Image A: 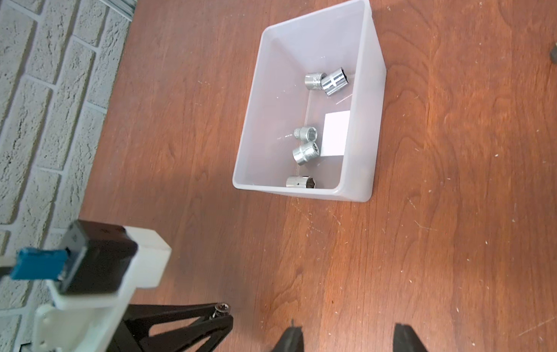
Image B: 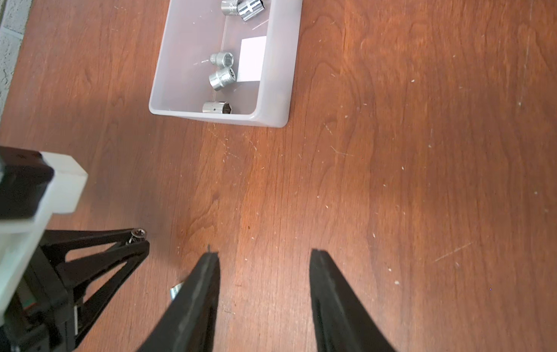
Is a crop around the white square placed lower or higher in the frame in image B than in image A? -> Higher.
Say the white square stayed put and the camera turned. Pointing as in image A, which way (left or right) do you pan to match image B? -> Right.
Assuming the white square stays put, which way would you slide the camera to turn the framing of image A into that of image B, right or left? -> Right.
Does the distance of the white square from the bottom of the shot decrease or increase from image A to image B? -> Increase.
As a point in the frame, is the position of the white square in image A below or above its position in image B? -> Below.
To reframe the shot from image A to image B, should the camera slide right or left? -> Right.
